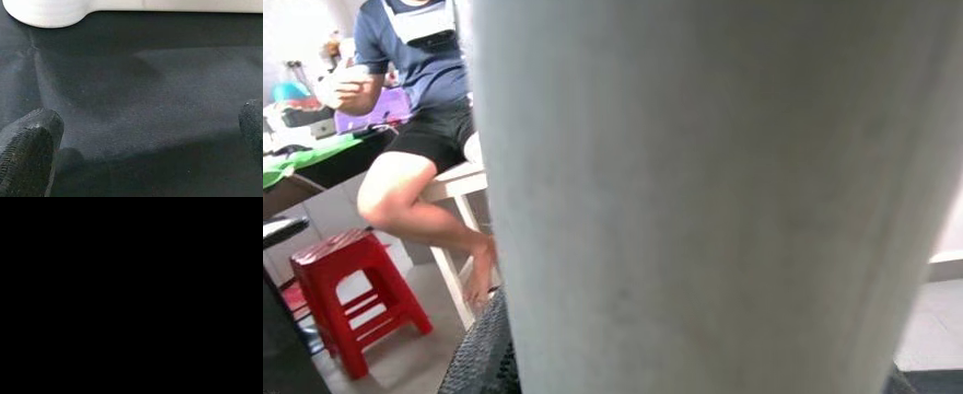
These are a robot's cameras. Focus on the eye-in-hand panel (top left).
Checking: how far is the surface at x=146, y=32 from my camera right now, in cm? 20cm
Distance of the surface at x=177, y=151 from the lens, in cm? 14cm
quick q: the surface at x=166, y=97 under 32cm from the cam? (Y/N) Y
Judging by depth only, is the surface at x=247, y=73 nearer to the viewer than the surface at x=247, y=21? (Y/N) Y
Judging from the image, how far is the surface at x=139, y=72 from the surface at x=247, y=73, in cm? 7cm
